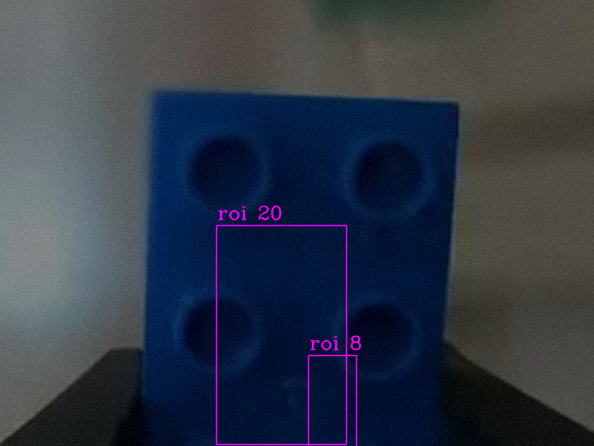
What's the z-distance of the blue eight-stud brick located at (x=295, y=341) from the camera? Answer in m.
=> 0.084
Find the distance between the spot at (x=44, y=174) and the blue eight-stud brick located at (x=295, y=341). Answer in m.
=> 0.086
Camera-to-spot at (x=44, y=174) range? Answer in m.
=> 0.154
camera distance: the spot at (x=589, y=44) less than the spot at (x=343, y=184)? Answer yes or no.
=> No
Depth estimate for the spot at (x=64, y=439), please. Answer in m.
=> 0.075
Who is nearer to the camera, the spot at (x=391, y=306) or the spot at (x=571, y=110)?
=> spot at (x=391, y=306)
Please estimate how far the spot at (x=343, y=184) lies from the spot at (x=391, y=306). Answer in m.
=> 0.013
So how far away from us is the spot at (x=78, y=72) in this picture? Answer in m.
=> 0.155
